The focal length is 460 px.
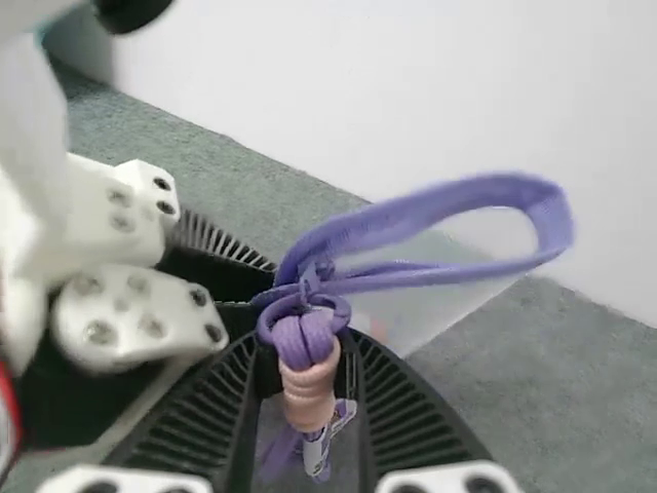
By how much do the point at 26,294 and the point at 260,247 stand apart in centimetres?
34.9

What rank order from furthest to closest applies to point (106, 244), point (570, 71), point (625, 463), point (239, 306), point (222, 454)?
point (570, 71) > point (625, 463) > point (239, 306) > point (106, 244) > point (222, 454)

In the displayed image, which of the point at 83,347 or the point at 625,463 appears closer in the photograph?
the point at 83,347

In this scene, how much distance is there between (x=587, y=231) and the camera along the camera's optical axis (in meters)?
0.47

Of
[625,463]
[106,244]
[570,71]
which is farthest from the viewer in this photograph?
[570,71]

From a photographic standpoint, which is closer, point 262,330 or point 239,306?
point 262,330

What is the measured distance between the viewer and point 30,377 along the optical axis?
0.09m

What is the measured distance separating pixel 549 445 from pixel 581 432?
0.04 metres

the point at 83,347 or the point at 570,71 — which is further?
the point at 570,71

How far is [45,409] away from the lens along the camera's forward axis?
96mm

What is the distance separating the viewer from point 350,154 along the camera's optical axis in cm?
52.3

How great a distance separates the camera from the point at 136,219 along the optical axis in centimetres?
12.0

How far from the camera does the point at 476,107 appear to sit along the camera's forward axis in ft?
1.46

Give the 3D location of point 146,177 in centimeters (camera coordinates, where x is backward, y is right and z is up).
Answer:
(-13.7, -5.7, 2.1)

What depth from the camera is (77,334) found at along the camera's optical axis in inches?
3.66

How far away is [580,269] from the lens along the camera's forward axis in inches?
19.19

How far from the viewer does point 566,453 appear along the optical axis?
34.4 centimetres

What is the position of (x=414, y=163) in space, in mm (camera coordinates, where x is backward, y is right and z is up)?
(-499, 81, 90)

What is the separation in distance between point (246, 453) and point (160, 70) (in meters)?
0.57

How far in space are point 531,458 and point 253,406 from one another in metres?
0.30

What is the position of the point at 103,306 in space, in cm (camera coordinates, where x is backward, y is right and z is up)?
(-10.0, -5.1, -1.3)

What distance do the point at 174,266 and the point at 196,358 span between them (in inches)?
1.48

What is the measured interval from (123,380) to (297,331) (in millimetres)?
40
